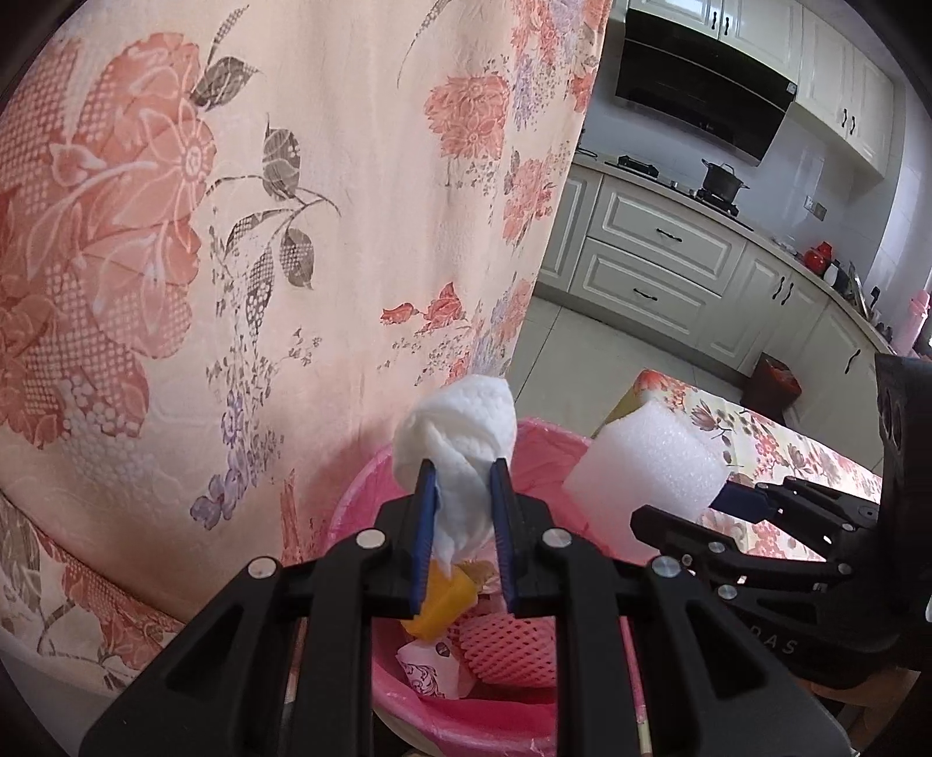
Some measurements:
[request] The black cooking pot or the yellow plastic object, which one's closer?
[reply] The yellow plastic object.
